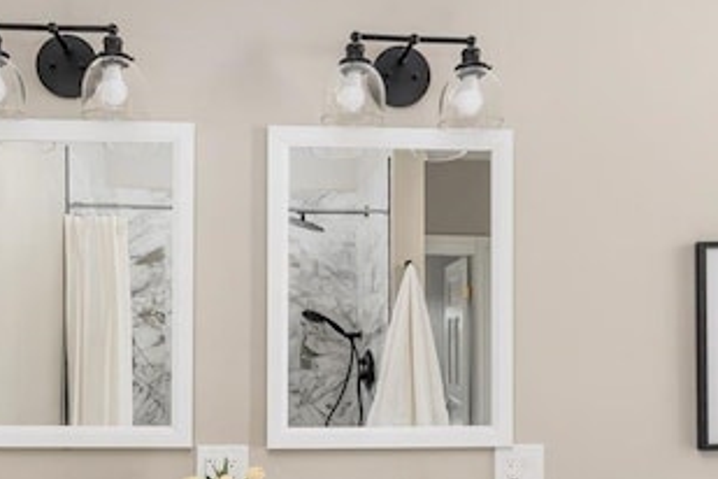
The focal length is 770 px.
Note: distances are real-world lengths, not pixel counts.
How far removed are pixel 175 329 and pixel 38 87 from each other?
705 millimetres

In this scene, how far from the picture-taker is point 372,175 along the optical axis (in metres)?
2.01

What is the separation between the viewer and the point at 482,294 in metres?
2.02

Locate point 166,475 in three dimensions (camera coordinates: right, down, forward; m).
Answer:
(-0.49, 0.60, 1.87)

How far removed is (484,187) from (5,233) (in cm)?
122

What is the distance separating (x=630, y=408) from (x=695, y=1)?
3.53 ft

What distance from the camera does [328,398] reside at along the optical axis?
1.93 m

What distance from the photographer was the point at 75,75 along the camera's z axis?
193 cm

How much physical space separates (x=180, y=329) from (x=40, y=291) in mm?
364

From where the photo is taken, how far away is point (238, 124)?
1.99m

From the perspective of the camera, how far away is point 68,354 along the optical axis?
186 cm

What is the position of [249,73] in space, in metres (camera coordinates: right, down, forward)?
(-0.28, -0.42, 2.01)

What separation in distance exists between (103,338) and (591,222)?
1.28 metres

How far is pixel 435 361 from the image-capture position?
197cm

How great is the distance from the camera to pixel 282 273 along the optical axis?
194 centimetres

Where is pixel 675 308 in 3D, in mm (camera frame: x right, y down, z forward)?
(812, 186, 2098)

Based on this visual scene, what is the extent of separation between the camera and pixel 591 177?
2.11 m

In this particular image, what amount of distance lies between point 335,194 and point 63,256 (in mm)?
701
